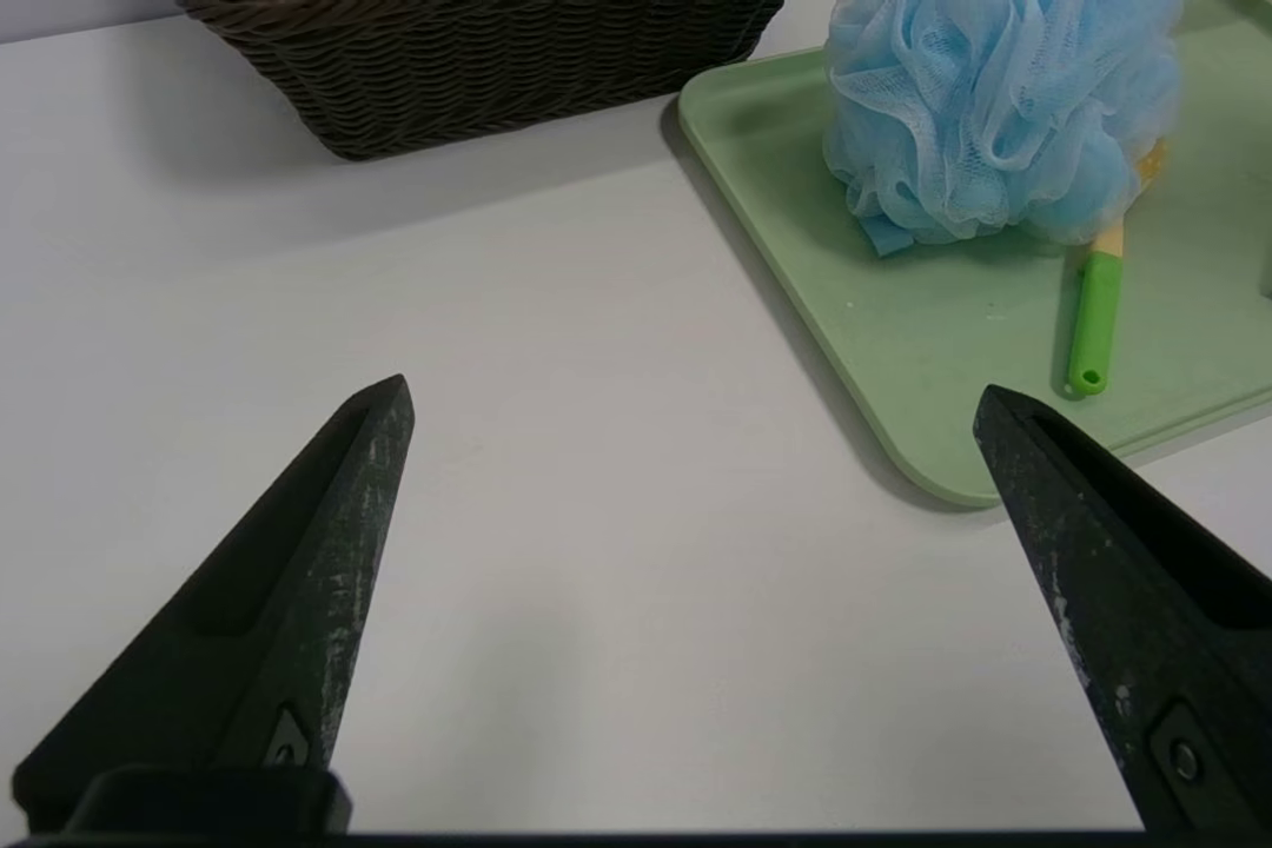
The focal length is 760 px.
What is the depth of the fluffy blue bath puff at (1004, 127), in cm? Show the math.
Actual size ≈ 13.5 cm
Edges: (832, 127), (1171, 127)
Size in pixels = 1171 - 832 = 339 px
Depth = focal length · actual size / size in pixels = 760 · 13.5 / 339 = 30.3 cm
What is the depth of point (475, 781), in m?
0.228
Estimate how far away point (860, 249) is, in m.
0.346
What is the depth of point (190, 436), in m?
0.288
